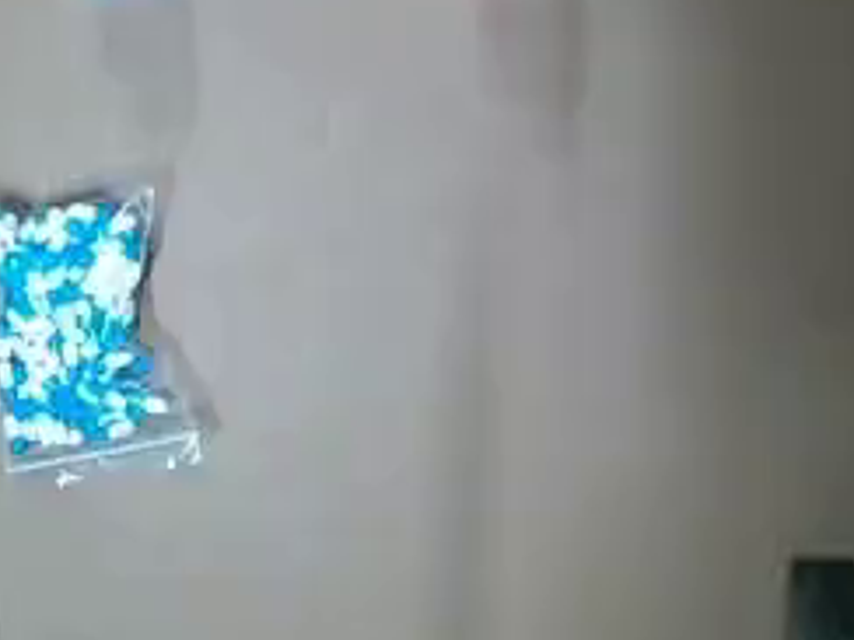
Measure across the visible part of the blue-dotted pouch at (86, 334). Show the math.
Real span ~ 12.5 cm
Endpoints: (66, 203), (105, 458)
Span in pixels = sqrt((105 - 66)**2 + (458 - 203)**2) = 258 px
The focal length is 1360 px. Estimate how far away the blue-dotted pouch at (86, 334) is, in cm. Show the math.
Distance from the camera = focal length * real span / span in pixels = 1360 * 12.5 / 258 = 65.9 cm
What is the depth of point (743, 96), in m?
0.62
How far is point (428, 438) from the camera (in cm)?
64.3
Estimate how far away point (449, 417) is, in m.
0.64
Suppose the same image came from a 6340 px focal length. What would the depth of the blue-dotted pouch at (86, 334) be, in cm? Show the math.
Distance from the camera = focal length * real span / span in pixels = 6340 * 12.5 / 258 = 307.2 cm
